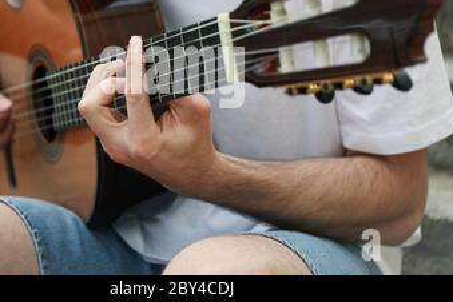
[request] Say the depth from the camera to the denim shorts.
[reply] 123.5 centimeters.
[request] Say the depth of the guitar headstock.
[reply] 89.2 centimeters.
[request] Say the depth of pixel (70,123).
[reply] 122.4 centimeters.
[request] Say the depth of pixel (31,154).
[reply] 135.2 centimeters.
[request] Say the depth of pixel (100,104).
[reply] 102.6 centimeters.
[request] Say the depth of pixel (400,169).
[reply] 109.8 centimeters.
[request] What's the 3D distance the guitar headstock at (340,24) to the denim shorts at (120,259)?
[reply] 44.4 centimeters.
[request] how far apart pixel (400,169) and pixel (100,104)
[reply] 28.2 centimeters.
